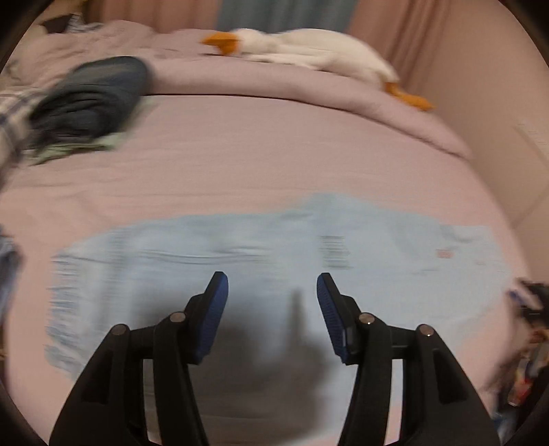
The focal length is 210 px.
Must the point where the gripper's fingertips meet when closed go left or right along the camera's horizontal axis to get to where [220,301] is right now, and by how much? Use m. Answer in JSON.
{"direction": "left", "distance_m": 0.027}

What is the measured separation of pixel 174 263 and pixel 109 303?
0.07 m

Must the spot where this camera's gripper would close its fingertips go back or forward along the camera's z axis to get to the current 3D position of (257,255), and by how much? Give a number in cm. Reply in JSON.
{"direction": "forward", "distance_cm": 3.8}

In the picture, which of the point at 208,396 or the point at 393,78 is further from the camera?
the point at 393,78

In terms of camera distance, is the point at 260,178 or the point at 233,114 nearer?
the point at 260,178

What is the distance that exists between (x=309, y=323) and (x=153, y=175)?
22.0 cm

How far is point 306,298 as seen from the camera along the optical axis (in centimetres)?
15.6

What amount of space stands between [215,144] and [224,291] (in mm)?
220

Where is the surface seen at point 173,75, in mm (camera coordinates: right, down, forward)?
(-206, -308, 317)

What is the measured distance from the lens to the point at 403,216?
9.45 inches

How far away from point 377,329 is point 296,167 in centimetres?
23.0

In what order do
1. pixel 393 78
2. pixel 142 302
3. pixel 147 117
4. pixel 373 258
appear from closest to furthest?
pixel 142 302
pixel 373 258
pixel 147 117
pixel 393 78

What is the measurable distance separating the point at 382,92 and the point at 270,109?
1.345ft

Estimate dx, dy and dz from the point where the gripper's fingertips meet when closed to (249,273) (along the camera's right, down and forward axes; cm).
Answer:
(-1.8, 0.3, 2.8)

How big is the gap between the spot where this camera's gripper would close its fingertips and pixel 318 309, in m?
0.05

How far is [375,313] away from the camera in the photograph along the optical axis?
158 mm

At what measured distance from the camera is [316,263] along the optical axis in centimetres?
17.5

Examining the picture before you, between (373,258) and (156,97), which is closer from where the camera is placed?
(373,258)

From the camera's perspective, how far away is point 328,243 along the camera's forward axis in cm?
19.0

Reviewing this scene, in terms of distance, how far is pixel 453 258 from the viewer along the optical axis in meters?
0.22

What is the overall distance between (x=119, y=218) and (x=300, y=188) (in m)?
0.20

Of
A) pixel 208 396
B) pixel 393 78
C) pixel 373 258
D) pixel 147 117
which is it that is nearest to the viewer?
pixel 208 396

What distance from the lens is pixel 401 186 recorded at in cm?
30.2

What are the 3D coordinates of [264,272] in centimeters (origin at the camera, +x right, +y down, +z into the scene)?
(-0.7, 3.8, 16.2)

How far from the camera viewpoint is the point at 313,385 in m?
0.12

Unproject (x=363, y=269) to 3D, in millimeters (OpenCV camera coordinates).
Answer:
(85, 42, 182)

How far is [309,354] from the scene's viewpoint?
0.13 meters
